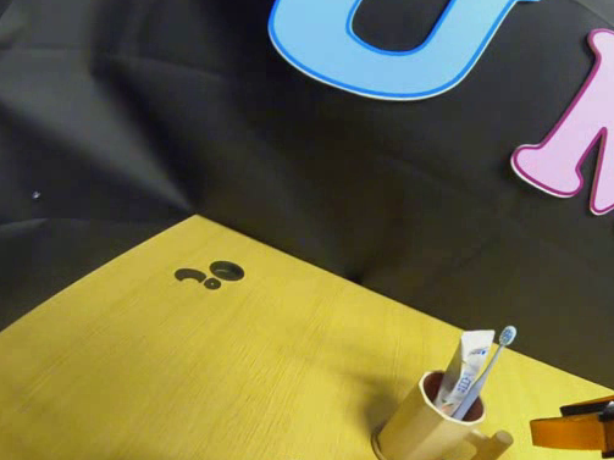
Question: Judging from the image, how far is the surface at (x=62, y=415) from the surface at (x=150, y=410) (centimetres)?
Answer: 10.1 centimetres

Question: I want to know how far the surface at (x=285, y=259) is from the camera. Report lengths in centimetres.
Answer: 72.5 centimetres

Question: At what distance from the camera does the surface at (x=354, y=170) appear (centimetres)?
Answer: 59.5 centimetres

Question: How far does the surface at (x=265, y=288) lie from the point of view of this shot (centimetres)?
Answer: 61.8 centimetres

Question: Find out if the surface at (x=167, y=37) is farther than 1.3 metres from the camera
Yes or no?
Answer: no

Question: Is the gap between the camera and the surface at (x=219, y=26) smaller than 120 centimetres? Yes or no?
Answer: yes

